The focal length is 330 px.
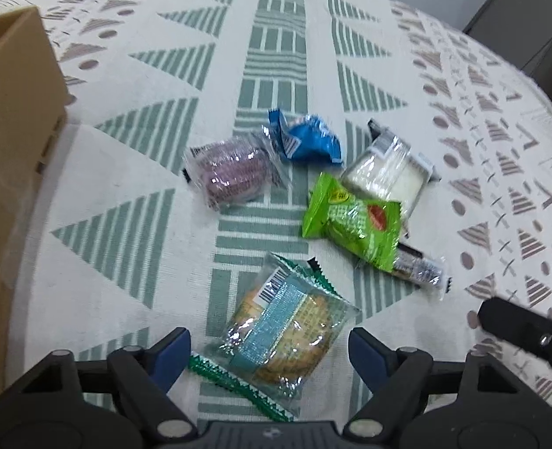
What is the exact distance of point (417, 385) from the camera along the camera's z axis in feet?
0.244

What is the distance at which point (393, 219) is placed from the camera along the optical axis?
7.39 inches

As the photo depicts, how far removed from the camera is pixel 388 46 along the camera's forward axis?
31.9 centimetres

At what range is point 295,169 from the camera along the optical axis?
0.215m

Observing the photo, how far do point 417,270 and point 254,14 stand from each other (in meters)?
0.296

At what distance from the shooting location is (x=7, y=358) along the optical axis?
12.2cm

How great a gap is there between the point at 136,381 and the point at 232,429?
0.036m

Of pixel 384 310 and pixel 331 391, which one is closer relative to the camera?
pixel 331 391

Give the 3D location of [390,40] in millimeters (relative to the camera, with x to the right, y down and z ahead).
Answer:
(135, -220, 326)

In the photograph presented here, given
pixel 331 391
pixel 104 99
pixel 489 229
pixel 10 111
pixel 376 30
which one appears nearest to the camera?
pixel 10 111

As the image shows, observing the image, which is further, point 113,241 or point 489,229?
point 489,229

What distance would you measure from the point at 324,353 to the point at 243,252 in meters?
0.071

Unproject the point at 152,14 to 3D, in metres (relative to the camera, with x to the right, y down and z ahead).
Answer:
(-0.124, -0.219, 0.267)

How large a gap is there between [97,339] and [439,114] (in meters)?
0.341

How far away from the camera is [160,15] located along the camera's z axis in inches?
10.54

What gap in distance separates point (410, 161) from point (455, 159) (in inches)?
3.33

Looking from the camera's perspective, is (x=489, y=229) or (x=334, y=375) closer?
(x=334, y=375)

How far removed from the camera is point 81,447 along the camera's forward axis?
41 mm

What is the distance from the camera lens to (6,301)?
4.89 inches

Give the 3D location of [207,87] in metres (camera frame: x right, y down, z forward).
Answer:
(-0.053, -0.107, 0.235)

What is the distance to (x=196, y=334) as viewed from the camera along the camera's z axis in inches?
6.18

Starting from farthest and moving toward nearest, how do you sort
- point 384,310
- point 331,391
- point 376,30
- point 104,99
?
point 376,30, point 104,99, point 384,310, point 331,391

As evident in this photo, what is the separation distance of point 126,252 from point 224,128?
108mm
